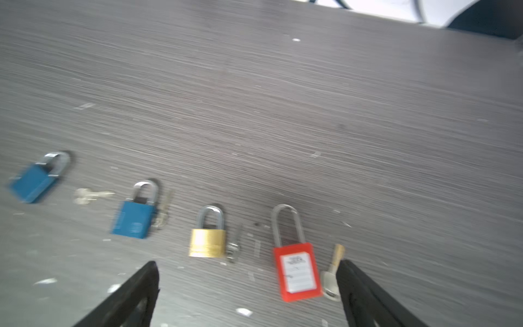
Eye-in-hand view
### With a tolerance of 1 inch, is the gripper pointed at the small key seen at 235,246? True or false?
false

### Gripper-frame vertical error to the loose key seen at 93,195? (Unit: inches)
down: 1.8 inches

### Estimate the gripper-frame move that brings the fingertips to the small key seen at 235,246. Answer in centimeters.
left: 1.5 centimeters, down: 8.2 centimeters, forward: 8.5 centimeters

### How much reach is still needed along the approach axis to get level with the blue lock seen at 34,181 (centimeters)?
~13.2 centimeters

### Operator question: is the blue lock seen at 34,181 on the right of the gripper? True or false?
false

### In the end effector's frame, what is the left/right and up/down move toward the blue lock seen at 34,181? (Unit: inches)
left: 10.3 inches, down: 1.1 inches

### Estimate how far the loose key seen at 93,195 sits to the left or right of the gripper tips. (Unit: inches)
left: 7.6 inches

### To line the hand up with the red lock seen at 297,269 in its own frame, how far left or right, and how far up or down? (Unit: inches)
right: 1.9 inches, down: 3.2 inches

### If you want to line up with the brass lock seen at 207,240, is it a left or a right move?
left

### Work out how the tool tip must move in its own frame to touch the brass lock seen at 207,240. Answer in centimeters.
left: 4.4 centimeters, down: 7.2 centimeters, forward: 8.4 centimeters

